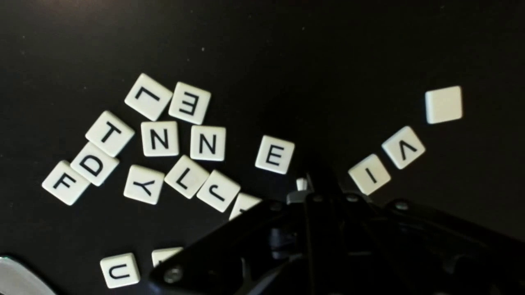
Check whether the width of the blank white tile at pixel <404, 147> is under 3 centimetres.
Yes
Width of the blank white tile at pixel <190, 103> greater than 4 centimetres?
No
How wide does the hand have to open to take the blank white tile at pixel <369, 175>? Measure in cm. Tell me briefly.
The blank white tile at pixel <369, 175>: about 1.9 centimetres.
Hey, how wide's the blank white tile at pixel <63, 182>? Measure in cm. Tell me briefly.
The blank white tile at pixel <63, 182>: about 2.0 centimetres.
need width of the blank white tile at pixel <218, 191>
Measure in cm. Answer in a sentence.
I'd put it at 1.9 centimetres.
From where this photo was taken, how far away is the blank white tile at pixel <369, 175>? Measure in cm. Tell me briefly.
About 17.6 centimetres.
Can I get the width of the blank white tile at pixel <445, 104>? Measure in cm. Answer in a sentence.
I'd estimate 2.1 centimetres.
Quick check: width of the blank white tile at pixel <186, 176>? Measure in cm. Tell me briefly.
Around 1.9 centimetres, I'd say.
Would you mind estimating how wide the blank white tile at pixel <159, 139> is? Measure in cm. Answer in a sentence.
I'd put it at 1.9 centimetres.
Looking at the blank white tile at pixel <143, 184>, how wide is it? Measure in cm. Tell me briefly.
Best guess: 1.9 centimetres.
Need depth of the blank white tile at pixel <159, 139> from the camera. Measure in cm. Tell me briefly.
Estimated at 16.5 centimetres.
